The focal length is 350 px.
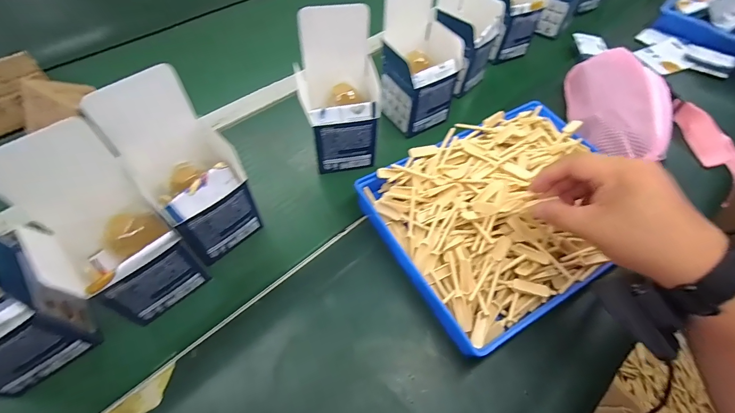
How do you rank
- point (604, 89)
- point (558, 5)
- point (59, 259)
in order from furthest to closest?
point (558, 5), point (604, 89), point (59, 259)

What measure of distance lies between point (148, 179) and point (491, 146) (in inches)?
15.75

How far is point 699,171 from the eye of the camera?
52.2 centimetres

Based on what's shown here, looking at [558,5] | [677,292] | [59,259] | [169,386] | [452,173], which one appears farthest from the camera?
[558,5]

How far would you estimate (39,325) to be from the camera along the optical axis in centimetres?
28.3

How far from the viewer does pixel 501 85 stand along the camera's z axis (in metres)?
0.643

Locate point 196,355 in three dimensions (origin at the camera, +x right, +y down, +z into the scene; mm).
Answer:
(-169, 147, 342)

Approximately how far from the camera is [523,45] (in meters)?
0.637

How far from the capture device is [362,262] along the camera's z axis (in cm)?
39.7

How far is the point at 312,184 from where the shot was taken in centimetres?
49.5

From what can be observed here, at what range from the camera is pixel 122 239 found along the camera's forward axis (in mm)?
323

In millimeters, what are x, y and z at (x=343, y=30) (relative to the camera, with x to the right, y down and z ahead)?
(-28, -205, 401)

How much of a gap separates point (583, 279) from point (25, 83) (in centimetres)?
73.1

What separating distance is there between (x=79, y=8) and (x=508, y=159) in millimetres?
1017

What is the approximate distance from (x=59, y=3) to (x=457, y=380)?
3.638ft

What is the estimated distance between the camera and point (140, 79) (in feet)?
1.015

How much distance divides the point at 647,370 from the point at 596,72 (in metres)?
0.621

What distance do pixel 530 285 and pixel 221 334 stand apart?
0.325 m

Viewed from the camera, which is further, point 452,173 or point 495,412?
point 452,173

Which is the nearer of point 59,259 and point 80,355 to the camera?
point 59,259

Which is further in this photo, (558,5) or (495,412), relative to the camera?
(558,5)

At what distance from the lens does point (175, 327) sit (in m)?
0.386

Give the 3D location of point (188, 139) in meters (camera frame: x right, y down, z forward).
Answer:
(-0.190, -0.072, 0.368)
